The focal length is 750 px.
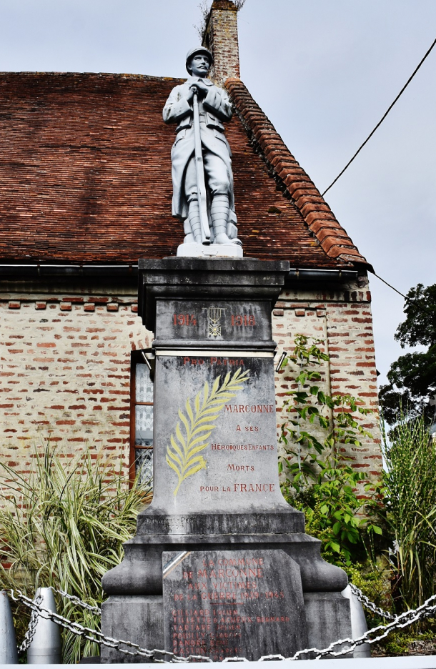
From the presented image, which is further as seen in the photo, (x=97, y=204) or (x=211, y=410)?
(x=97, y=204)

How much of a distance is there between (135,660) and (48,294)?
6.36 m

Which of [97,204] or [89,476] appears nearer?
[89,476]

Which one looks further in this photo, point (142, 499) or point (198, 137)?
point (142, 499)

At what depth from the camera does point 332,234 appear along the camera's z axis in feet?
33.6

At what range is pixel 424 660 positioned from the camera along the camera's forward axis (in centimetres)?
210

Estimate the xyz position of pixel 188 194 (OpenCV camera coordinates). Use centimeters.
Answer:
(-22, -105, 562)

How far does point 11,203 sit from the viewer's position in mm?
10708

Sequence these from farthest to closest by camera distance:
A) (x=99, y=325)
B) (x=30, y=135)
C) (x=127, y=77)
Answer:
(x=127, y=77) > (x=30, y=135) > (x=99, y=325)

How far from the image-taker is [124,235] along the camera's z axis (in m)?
10.1

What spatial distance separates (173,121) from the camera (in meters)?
5.81

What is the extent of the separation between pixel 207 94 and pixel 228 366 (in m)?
2.27

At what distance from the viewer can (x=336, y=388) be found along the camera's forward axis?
9478 mm

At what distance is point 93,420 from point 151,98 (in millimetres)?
7918

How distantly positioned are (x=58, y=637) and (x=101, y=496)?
3.14 metres

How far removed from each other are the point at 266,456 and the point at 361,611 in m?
1.10

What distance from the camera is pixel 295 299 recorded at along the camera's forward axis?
980 centimetres

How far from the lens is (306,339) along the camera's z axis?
9.58 metres

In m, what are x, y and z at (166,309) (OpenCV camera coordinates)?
(-0.32, -0.16, 4.74)

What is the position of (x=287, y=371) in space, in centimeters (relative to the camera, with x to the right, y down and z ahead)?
(89, 47, 951)

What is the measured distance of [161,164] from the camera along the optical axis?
12192 millimetres

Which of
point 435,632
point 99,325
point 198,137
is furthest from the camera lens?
point 99,325

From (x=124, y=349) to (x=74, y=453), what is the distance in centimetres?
142
